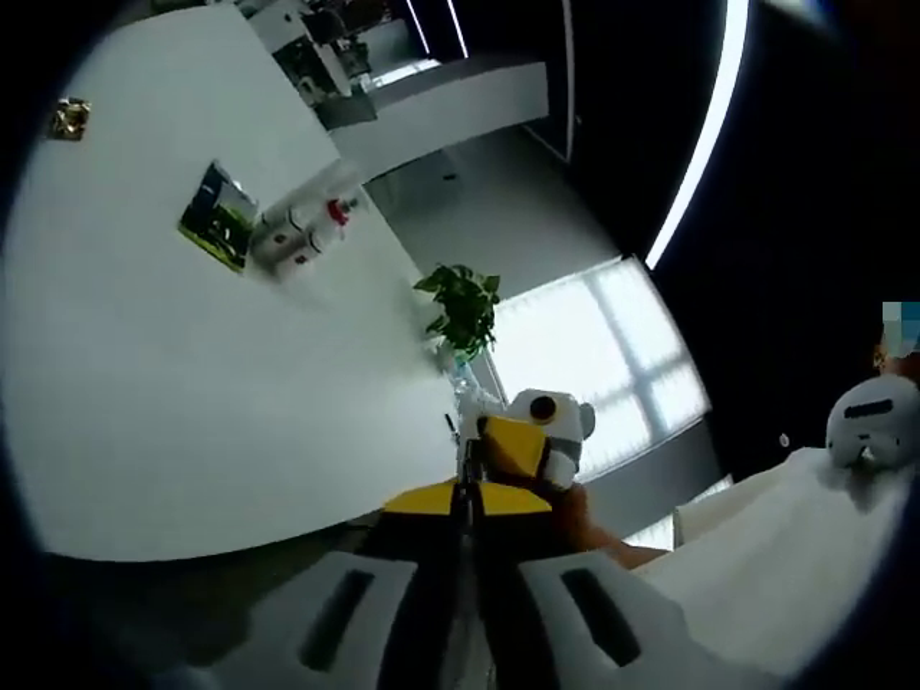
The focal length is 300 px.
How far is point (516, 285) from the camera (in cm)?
274.5
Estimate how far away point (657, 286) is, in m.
2.52
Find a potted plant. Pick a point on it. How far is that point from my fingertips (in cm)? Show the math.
Where the fingertips would meet: at (459, 462), depth ≈ 12.4 cm
Potted plant: at (467, 298), depth ≈ 112.5 cm
Ahead = object depth − fingertip depth = 112.5 − 12.4 = 100.1 cm
Right of the fingertips ≈ 1.2 cm
Down from the fingertips ≈ -22.7 cm
Distance = √(ahead² + right² + down²) = √(100.1² + 1.2² + (-22.7)²) = 102.6 cm
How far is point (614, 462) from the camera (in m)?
2.18
